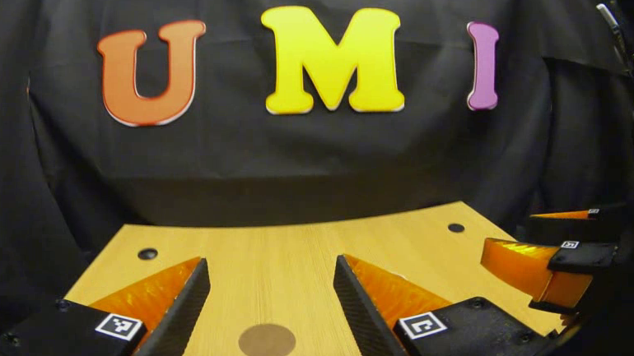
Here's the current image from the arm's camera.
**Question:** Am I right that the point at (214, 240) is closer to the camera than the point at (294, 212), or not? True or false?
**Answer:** True.

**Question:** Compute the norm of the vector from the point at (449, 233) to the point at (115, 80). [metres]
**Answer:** 0.874 m.

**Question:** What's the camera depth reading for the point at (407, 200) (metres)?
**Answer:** 0.690 m.

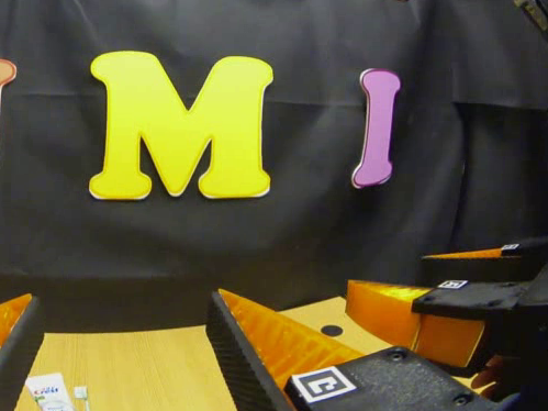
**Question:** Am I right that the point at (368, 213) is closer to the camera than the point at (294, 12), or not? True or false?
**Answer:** False.

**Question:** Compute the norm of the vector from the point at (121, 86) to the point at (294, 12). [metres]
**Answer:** 0.437 m.

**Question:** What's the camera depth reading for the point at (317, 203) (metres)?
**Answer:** 0.763 m.

